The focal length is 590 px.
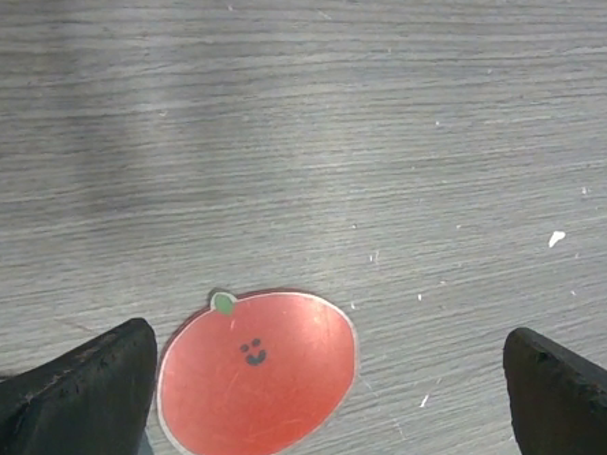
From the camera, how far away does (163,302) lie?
22.4 centimetres

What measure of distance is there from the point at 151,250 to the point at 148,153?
0.035 meters

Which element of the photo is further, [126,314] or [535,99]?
[535,99]

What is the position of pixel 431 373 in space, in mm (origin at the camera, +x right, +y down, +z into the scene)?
(63, 72, 284)

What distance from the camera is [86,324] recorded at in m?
0.215

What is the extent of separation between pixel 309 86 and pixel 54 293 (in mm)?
117

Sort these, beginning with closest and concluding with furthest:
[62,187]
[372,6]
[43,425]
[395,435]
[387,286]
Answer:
[43,425], [62,187], [372,6], [387,286], [395,435]

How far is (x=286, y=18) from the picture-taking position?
0.705ft

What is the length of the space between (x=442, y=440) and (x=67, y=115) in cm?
23.3

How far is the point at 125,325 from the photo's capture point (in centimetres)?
13.8

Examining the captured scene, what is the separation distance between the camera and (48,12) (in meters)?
0.187

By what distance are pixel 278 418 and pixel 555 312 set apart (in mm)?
160

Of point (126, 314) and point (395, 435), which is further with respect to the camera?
point (395, 435)

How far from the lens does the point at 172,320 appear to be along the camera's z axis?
0.227 meters

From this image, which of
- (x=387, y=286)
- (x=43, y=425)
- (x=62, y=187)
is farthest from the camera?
(x=387, y=286)

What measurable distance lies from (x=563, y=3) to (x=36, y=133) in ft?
0.723

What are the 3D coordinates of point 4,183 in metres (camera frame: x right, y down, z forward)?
(-0.095, -0.014, 0.194)

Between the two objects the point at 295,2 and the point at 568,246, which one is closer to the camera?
the point at 295,2

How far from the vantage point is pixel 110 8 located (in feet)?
0.634

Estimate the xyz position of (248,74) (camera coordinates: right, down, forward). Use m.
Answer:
(-0.019, -0.054, 0.215)

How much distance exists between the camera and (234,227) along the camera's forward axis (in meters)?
0.227

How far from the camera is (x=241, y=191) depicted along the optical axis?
0.224 meters
